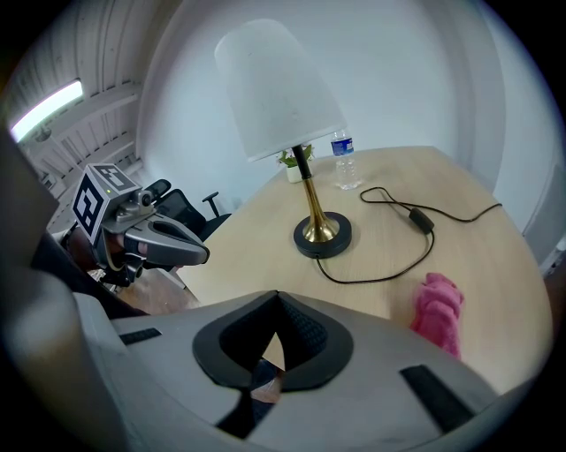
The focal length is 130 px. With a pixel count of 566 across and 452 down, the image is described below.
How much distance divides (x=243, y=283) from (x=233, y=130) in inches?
50.35

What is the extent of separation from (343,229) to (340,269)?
8.5 cm

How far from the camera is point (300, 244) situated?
0.928ft

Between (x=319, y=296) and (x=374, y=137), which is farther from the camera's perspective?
(x=374, y=137)

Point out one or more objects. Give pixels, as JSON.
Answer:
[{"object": "lamp", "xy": [281, 93]}]

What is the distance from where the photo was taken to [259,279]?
27.5 centimetres

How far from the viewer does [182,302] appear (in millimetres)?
1237

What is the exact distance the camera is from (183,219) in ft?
4.310

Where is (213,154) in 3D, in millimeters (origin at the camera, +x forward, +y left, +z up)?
(1311, 747, 792)

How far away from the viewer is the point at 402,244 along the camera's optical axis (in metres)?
0.199

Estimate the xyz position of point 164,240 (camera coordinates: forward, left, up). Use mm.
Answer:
(131, 140, -20)

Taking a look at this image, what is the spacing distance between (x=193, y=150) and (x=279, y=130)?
1.899 meters

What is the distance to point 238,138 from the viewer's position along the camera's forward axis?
1061mm

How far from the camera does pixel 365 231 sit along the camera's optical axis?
26.2cm

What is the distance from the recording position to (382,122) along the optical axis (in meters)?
0.534

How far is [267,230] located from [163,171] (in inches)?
129.21

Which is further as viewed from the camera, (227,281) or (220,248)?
(220,248)

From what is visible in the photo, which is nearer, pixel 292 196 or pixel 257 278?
pixel 257 278
